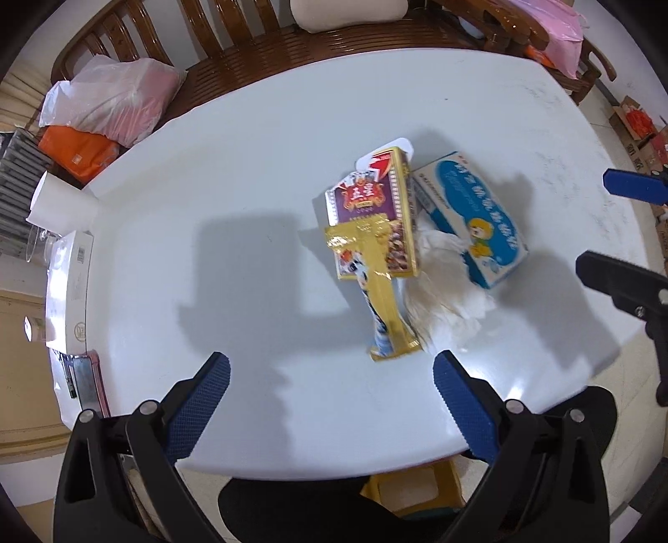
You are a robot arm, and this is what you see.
Quick one: the gold wrapper at column 382, row 301 nearer the lens than the surface at column 471, row 213? (Y/N) Answer: Y.
Quick one: the crumpled tissue at column 447, row 288 nearer the lens than the white table at column 251, row 167? (Y/N) Answer: Y.
Quick one: the surface at column 222, row 329 nearer the lens than the surface at column 384, row 439? (Y/N) Answer: N.
Quick one: the surface at column 261, row 182 nearer the lens than the surface at column 380, row 355? (Y/N) Answer: N.
Quick one: the surface at column 256, row 252 nearer the lens than the surface at column 506, row 262? (Y/N) Answer: N.
Any idea how far the white table at column 251, row 167 is from the crumpled tissue at column 447, row 288 (inches)? Just the number. Answer: 8.5
Calculate the distance from the surface at column 471, row 213 to the gold wrapper at column 382, row 301. Give it in inches. Just the number. Answer: 4.2
